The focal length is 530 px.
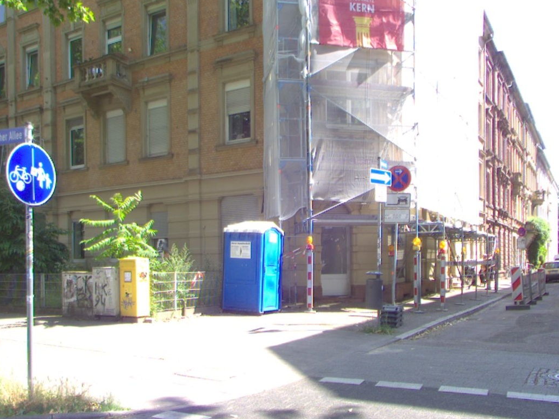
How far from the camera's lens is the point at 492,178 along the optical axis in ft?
124

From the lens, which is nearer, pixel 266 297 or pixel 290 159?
pixel 266 297

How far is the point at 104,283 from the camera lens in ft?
37.6

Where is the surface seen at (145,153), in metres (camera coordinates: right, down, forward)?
(-5.00, -1.99, 20.06)

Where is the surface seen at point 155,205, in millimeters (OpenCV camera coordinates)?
(-4637, -127, 19912)

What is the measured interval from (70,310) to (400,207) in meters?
7.96

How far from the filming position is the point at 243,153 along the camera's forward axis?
17714mm

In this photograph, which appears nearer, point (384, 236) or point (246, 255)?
point (246, 255)

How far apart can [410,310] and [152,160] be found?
10623 millimetres

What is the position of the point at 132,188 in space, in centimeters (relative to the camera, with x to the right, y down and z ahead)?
(-559, -78, 2021)

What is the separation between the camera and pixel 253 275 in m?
13.1

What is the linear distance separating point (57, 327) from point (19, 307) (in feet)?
12.0

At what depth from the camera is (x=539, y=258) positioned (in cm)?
5801

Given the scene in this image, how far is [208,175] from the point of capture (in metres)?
18.3

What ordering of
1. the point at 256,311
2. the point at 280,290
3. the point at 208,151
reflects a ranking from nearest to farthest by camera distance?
the point at 256,311, the point at 280,290, the point at 208,151

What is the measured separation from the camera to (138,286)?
36.5ft

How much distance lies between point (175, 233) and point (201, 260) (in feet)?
5.38

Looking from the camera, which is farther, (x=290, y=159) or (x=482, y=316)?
(x=482, y=316)

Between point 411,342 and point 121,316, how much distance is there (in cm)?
604

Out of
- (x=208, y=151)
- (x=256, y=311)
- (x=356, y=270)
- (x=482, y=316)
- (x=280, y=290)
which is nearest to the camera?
(x=256, y=311)

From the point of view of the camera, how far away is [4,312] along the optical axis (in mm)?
13715

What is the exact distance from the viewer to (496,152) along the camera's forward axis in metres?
38.3

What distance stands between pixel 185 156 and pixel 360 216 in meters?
7.42
